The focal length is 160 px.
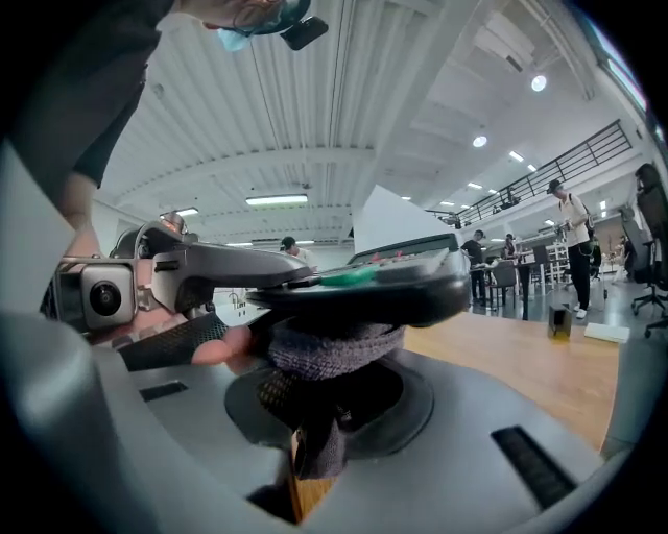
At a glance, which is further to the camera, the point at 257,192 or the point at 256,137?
the point at 257,192

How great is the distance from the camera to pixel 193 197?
2578mm

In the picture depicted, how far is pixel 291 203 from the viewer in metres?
3.611

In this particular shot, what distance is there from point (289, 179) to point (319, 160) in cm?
90.6

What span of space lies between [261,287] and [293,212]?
13.396ft

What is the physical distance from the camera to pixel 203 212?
3.235 m

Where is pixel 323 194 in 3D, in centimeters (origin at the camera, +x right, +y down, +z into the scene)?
(-25.7, -147.3, 324.8)

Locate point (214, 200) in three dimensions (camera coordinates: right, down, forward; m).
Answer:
(-2.706, -1.387, 2.898)

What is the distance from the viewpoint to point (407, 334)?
631 millimetres

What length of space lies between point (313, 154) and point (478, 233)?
11.824ft

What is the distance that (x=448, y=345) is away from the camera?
0.446 meters

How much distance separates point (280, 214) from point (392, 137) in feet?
10.439

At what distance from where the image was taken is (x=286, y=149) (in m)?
1.925

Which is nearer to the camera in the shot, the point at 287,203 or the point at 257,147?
the point at 257,147

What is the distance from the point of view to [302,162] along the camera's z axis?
2025mm

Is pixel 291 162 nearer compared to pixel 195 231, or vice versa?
pixel 291 162

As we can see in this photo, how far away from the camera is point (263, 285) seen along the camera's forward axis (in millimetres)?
112

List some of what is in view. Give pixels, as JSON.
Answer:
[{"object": "dark grey cloth", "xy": [328, 350]}, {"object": "calculator", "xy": [375, 284]}]
